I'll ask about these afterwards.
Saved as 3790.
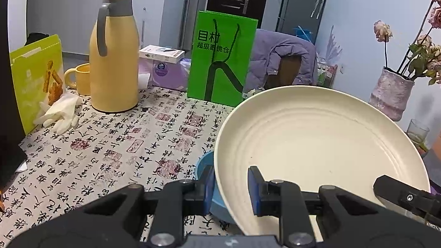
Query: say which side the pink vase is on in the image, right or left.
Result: Right.
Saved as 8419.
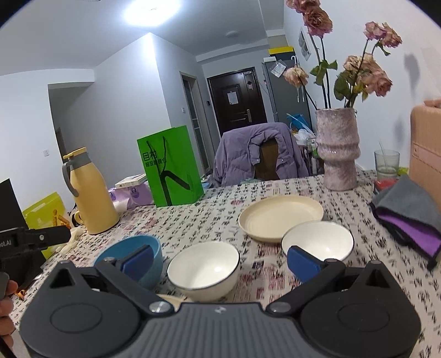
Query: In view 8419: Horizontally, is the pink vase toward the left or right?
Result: Right.
